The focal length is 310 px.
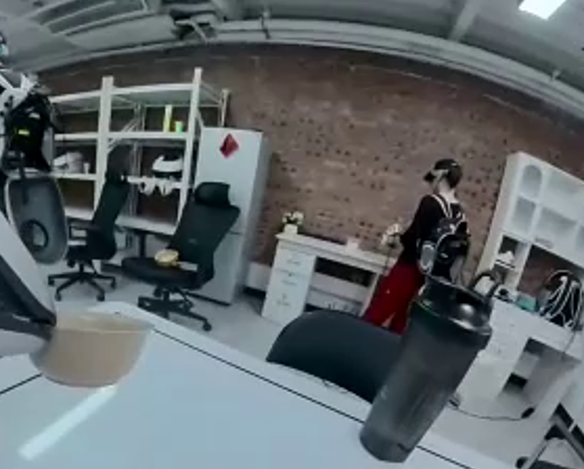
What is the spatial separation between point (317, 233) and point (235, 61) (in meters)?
1.860

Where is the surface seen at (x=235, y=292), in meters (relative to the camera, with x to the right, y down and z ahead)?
(-0.499, 0.515, 2.861)

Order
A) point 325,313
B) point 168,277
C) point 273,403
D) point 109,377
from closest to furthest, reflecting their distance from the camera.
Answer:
point 109,377 → point 273,403 → point 325,313 → point 168,277

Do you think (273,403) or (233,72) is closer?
(273,403)

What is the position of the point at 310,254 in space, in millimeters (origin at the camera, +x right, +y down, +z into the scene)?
(153, 157, 2668)

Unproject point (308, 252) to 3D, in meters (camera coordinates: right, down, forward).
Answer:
(0.136, 0.140, 2.673)

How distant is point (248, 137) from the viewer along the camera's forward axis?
102.49 inches

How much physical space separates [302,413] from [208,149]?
255.4cm

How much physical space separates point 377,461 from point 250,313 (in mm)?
2548

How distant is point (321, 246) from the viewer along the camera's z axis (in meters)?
2.718

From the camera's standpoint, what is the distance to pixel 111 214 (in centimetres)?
235.0

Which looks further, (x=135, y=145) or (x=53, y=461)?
(x=135, y=145)

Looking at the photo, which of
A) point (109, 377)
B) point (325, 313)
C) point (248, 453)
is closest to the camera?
point (109, 377)

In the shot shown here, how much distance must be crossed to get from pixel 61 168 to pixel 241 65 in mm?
2127

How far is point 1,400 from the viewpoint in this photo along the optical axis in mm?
217

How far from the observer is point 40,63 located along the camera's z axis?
3.372 meters

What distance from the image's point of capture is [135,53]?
3281mm

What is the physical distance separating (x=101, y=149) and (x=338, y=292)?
8.556 ft

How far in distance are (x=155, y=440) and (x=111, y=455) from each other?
0.051 meters

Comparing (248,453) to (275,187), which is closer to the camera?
(248,453)

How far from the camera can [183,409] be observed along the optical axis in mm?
321

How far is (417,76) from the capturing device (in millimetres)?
2935

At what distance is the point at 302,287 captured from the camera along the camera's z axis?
8.852 feet
